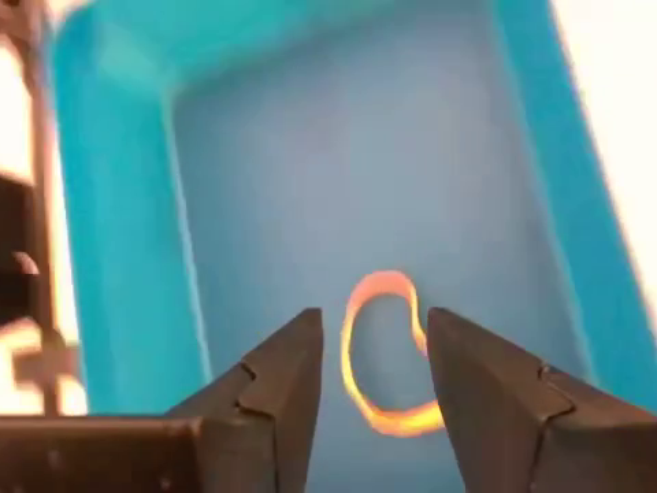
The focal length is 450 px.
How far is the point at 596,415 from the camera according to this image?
0.186 ft

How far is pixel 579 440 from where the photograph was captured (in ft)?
0.166

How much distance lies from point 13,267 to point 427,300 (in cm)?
23.7

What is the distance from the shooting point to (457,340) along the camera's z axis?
0.085 metres

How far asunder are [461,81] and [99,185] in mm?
165

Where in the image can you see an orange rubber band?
(382, 349)

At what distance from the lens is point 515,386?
0.215ft

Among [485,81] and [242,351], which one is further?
[242,351]

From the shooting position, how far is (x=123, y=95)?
21.5 cm

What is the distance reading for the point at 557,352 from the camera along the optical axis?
16.8 centimetres

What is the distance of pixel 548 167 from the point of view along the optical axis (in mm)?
175

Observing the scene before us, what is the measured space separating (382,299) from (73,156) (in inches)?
5.71

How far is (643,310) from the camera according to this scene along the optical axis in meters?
0.157

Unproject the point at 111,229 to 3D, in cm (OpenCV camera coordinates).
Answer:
(-9.6, -0.8, 19.5)

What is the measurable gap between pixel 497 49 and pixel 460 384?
0.518 ft

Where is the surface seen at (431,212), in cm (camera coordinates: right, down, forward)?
(4.4, -1.4, 19.0)

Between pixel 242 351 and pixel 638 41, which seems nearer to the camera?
pixel 638 41

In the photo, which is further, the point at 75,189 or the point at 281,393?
the point at 75,189
